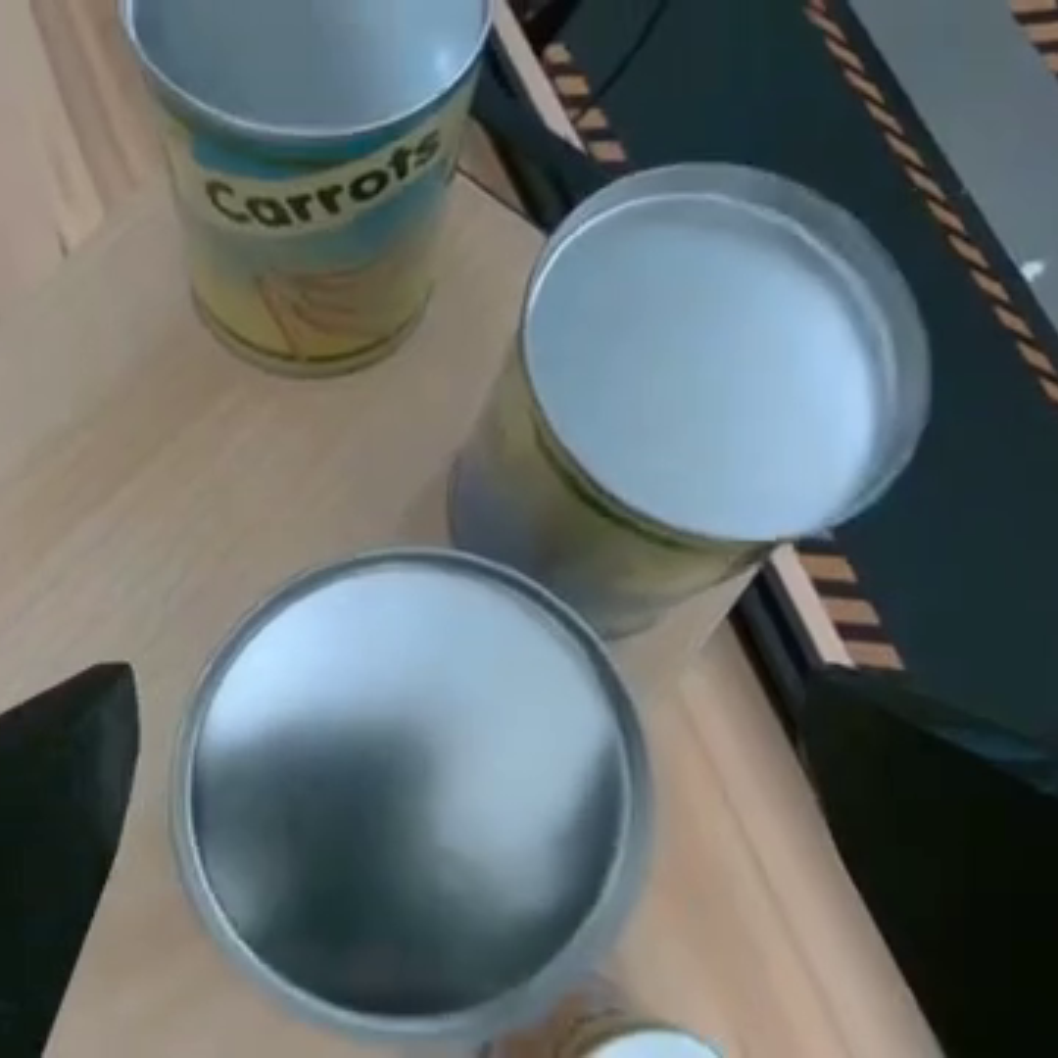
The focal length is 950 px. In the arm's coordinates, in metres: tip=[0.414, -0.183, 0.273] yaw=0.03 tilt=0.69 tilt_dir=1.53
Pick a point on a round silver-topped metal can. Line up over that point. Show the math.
Round silver-topped metal can: pixel (415, 803)
Spot straight below the gripper: (454, 730)
Error right in the picture ~ -0.005 m
Error up in the picture ~ -0.011 m
Picture right, in the arm's axes = (cos(yaw), sin(yaw)) = (cos(0.03), sin(0.03)) = (1.000, 0.030)
Picture up, in the arm's axes = (-sin(yaw), cos(yaw)) = (-0.030, 1.000)
Move = error right * picture right + error up * picture up = -0.005 * (1.000, 0.030) + (-0.011) * (-0.030, 1.000) = (-0.005, -0.011) m
Goal = tip + move = (0.414, -0.183) + (-0.005, -0.011) = (0.409, -0.194) m
Distance to move = sqrt((-0.005)**2 + (-0.011)**2) = 0.012 m
Lined up before moving (within 0.02 m)? 0.012 < 0.02, so yes
